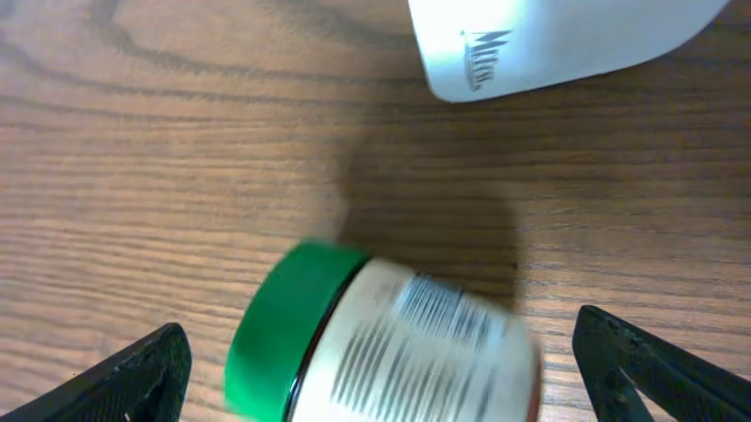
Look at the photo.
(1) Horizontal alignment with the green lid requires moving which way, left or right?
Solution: Left
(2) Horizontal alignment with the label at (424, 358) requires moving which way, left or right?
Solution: Right
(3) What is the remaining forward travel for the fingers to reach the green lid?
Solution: Approx. 1.2 cm
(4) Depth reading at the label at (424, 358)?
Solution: Approx. 9.1 cm
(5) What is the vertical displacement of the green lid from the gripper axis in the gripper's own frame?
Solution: 0.8 cm up
